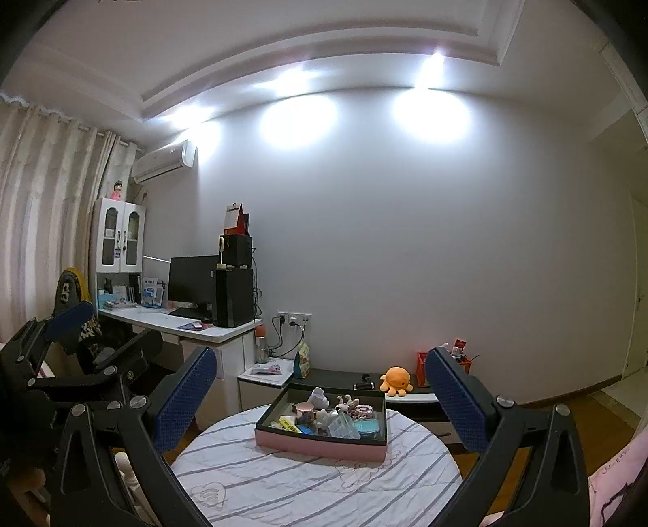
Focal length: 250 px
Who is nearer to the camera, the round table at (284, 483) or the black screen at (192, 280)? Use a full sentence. Weighing the round table at (284, 483) against the black screen at (192, 280) for camera distance, the nearer is the round table.
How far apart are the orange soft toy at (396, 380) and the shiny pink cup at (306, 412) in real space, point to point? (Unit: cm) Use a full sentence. Measured point to point, the orange soft toy at (396, 380) and the shiny pink cup at (306, 412) are 90 centimeters apart.
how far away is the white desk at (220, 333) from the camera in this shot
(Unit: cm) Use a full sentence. The white desk at (220, 333) sits 131 centimeters from the camera.
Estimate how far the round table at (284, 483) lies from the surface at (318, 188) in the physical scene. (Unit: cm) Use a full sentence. From the surface at (318, 188) to the round table at (284, 483) it is 165 centimeters.
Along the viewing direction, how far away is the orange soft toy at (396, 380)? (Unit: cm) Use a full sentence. The orange soft toy at (396, 380) is at a depth of 126 centimeters.
